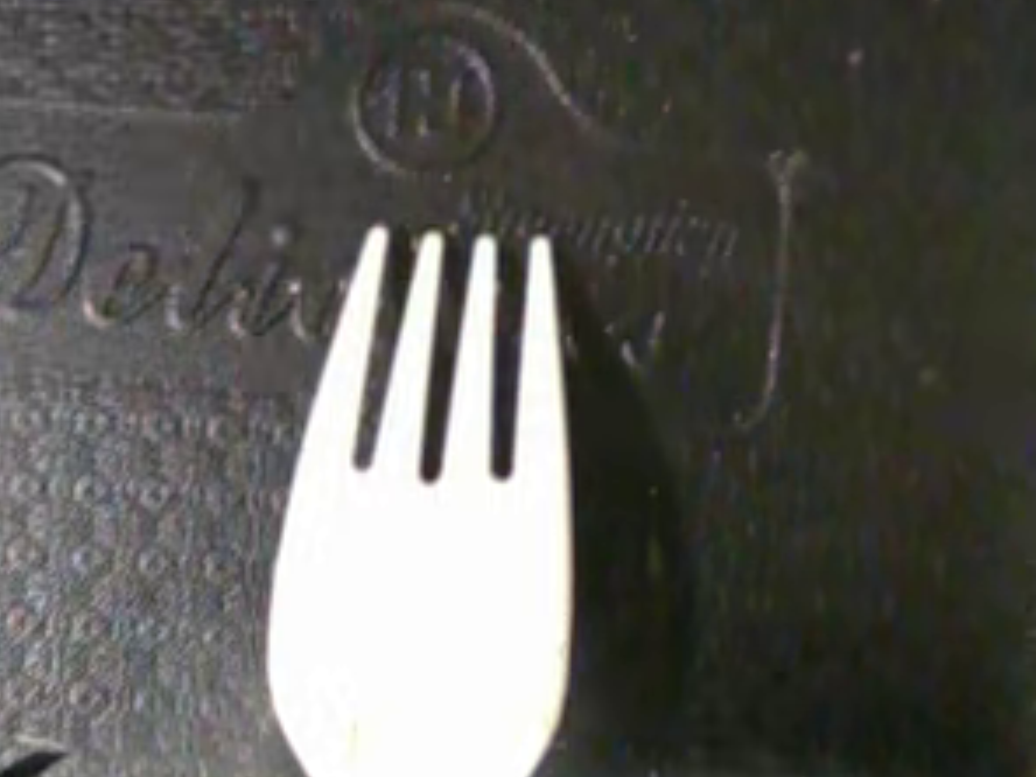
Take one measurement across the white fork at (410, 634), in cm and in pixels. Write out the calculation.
Real size ≈ 2.6 cm
Edge pixels: (272, 625), (569, 645)
Size in pixels = sqrt((569 - 272)^2 + (645 - 625)^2) = 298 px
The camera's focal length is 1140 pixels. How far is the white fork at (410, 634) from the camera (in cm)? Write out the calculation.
Distance = focal length * real size / size in pixels = 1140 * 2.6 / 298 = 9.9 cm
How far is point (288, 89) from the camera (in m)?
0.110
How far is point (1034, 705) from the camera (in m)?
0.106
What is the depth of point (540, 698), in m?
0.099
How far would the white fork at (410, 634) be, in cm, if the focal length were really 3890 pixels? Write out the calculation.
Distance = focal length * real size / size in pixels = 3890 * 2.6 / 298 = 33.9 cm
